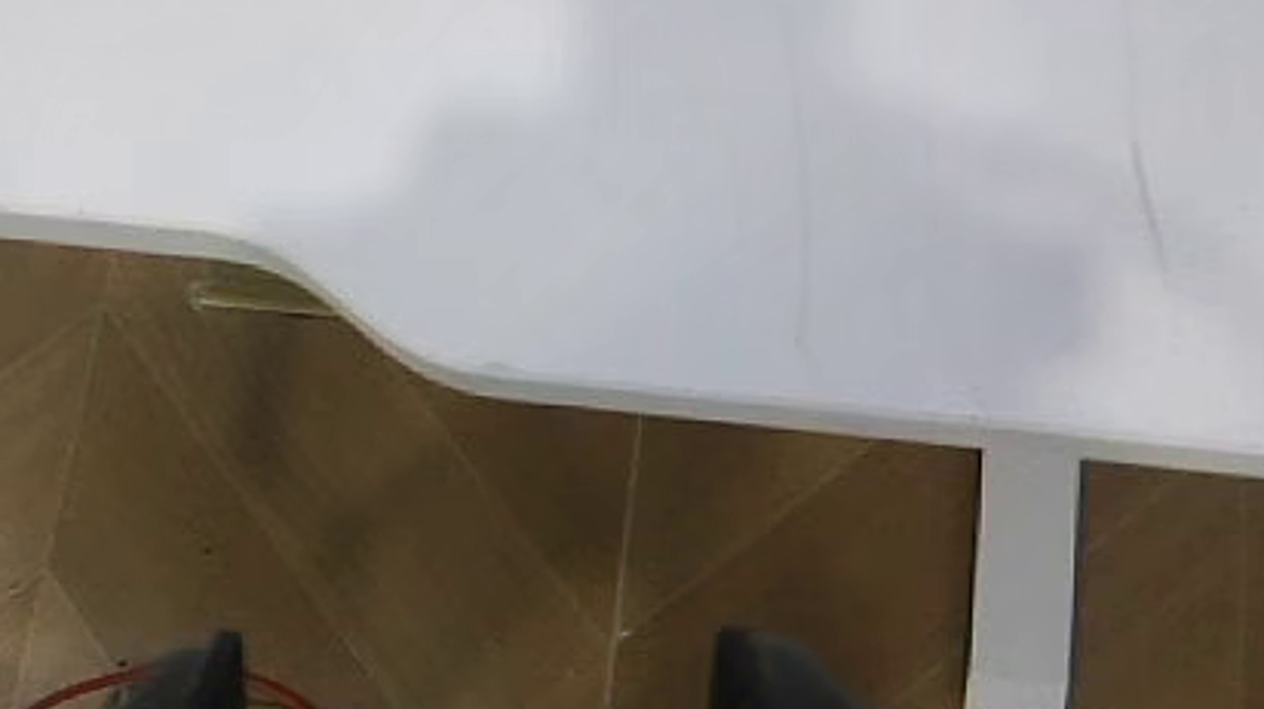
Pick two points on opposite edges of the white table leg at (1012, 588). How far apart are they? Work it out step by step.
Actual span: about 6.2 cm
Edges: (976, 586), (1071, 593)
Span in pixels = sqrt((1071 - 976)^2 + (593 - 586)^2) = 95 px
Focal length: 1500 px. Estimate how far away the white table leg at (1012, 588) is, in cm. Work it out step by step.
Depth = focal length * actual span / span in pixels = 1500 * 6.2 / 95 = 97.9 cm
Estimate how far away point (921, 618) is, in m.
1.07
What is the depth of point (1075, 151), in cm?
31.1
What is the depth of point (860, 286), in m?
0.31
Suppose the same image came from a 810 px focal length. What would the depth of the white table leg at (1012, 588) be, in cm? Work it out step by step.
Depth = focal length * actual span / span in pixels = 810 * 6.2 / 95 = 52.9 cm
